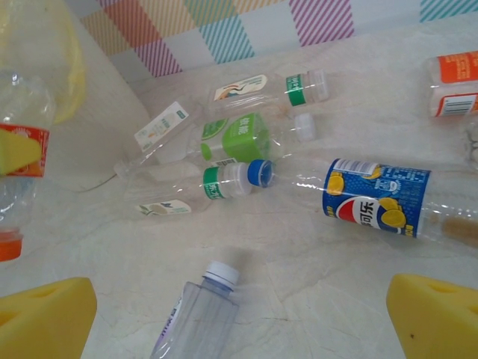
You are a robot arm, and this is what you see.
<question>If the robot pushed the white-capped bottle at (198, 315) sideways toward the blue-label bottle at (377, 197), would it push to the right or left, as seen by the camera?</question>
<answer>right</answer>
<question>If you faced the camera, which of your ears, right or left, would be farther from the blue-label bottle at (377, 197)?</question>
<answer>right</answer>
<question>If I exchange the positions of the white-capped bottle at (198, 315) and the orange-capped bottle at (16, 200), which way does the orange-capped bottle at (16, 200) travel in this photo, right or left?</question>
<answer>right</answer>
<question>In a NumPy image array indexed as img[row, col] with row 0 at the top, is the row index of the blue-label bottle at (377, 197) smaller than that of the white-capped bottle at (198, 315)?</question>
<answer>yes</answer>
